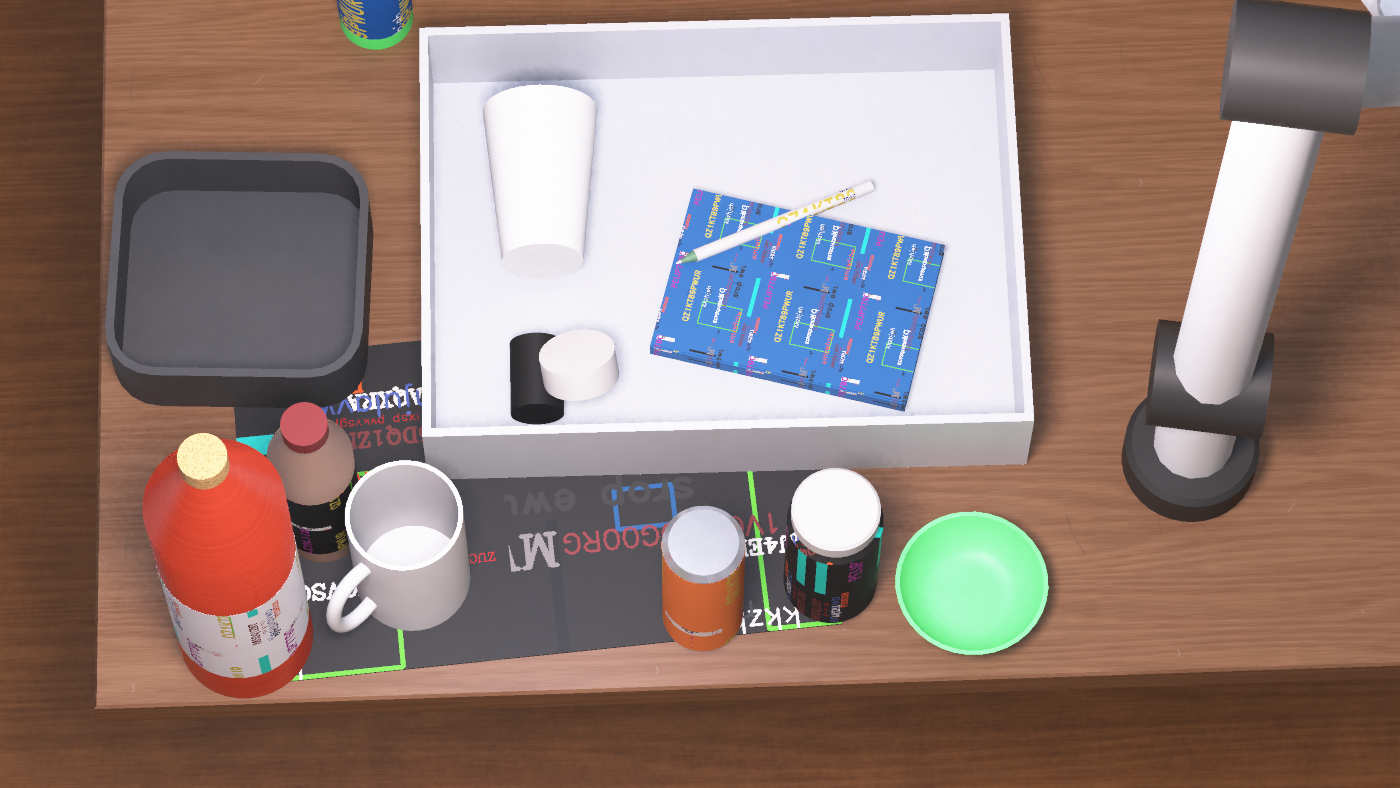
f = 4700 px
the surface at x=925, y=475 range from camera: 3.14m
estimated 3D distance, the pen at x=778, y=222 to the can at x=703, y=578: 0.33m
camera-to-pen at x=778, y=222 distance: 3.19m
depth at the can at x=703, y=578: 2.97m
